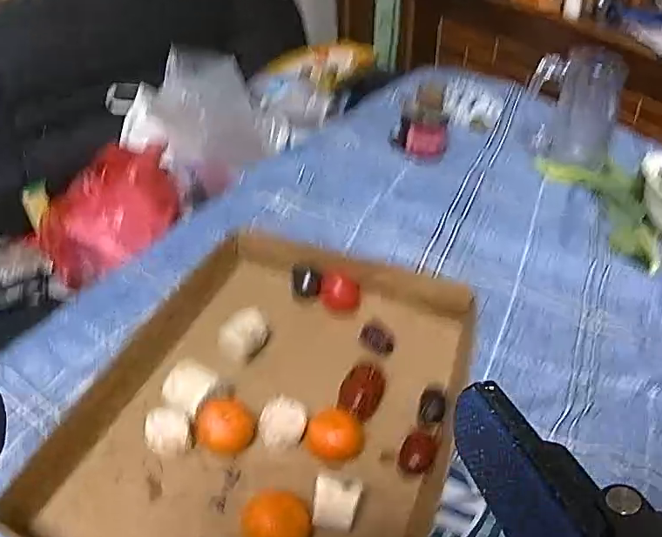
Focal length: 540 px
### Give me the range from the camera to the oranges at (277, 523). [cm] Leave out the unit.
25.0

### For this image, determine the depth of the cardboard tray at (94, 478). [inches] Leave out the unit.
11.0

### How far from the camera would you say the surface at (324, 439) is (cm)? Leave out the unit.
30.1

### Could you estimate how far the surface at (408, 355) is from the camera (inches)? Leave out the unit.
15.4

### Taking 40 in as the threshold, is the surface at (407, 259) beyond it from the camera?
Nope.

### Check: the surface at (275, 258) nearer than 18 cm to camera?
Nope.

